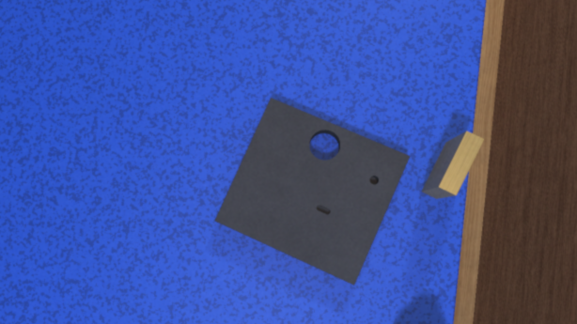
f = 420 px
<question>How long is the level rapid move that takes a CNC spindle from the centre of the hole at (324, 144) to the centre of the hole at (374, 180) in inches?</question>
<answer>2.8 in</answer>
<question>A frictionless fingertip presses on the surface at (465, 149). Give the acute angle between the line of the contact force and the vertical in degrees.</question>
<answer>0°</answer>
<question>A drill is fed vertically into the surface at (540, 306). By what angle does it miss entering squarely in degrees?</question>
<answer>90°</answer>
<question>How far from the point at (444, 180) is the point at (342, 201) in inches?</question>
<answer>4.4 in</answer>
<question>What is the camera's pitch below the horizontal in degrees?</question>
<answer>82°</answer>
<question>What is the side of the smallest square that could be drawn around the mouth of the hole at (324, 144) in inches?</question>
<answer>1.4 in</answer>
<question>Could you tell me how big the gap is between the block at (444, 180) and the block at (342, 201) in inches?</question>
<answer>1.2 in</answer>
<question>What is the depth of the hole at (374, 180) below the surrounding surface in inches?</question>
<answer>0.5 in</answer>
